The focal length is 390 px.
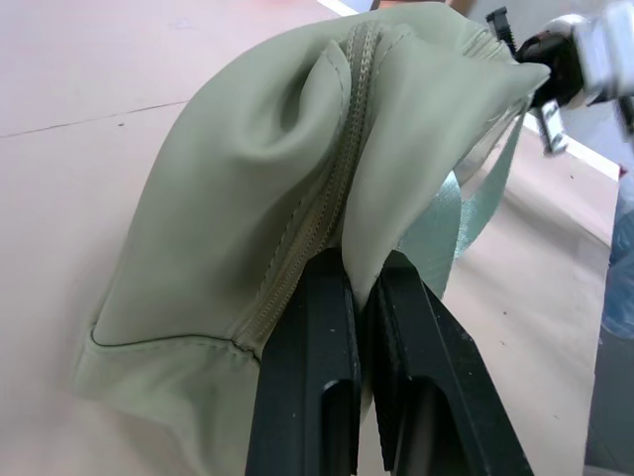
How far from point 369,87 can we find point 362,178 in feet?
0.076

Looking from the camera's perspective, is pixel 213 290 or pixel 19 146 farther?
pixel 19 146

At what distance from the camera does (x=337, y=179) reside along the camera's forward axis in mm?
89

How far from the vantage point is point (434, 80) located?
8.2 cm

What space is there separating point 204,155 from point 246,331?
0.046 metres

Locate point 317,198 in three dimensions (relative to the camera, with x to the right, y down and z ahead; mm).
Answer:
(0, -9, 91)

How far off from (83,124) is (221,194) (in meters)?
0.242

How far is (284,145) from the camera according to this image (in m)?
0.085

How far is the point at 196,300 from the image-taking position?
0.101 m

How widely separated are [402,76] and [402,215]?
0.032 meters

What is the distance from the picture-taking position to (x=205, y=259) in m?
0.096

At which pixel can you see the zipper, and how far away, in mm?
(327,188), 90 mm

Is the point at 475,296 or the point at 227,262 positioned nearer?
the point at 227,262

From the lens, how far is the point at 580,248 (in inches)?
14.90

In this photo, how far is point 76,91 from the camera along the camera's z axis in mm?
294

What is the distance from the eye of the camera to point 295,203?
0.303 ft

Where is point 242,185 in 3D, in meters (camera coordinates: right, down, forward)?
(-0.017, -0.012, 0.088)
